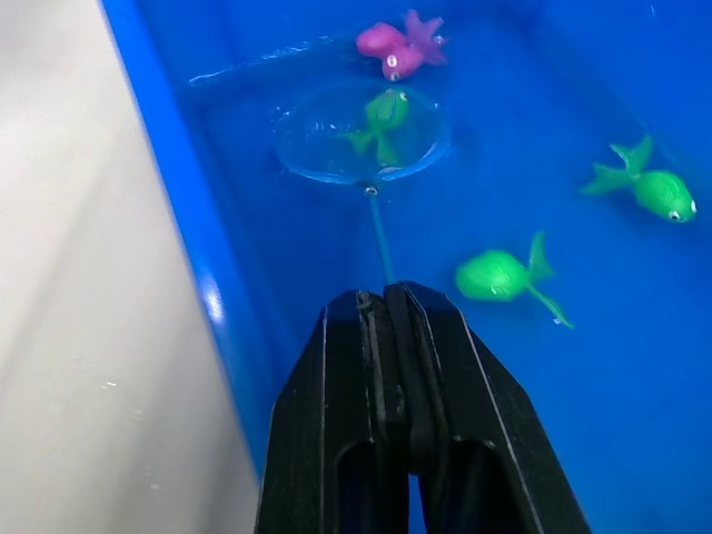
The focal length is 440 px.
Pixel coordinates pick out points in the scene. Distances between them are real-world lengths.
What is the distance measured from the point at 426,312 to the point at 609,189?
0.145 metres

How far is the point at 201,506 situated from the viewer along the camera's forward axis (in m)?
0.148

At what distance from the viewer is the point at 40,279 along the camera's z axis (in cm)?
19.2

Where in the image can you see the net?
(362, 130)

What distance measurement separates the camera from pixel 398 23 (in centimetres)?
22.3

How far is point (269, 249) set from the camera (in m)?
0.168

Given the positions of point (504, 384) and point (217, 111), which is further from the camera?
point (217, 111)

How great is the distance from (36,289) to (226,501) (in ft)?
0.412

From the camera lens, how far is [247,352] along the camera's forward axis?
0.294ft

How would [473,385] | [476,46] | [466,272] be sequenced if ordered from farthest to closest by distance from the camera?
[476,46] → [466,272] → [473,385]

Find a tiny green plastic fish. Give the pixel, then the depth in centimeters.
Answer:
[382, 117], 18.3 centimeters

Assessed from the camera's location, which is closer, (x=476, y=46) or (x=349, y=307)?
(x=349, y=307)

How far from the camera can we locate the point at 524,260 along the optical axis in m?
0.164

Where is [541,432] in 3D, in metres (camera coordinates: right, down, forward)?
(0.025, 0.023, 0.058)

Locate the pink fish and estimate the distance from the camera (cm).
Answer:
[397, 47], 20.5 cm

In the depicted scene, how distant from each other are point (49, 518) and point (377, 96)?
20.3 cm

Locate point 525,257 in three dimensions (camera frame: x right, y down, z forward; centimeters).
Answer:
(6.5, -0.2, 16.4)

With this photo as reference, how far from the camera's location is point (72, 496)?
15.2cm

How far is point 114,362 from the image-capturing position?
0.570ft

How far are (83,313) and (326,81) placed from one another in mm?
150
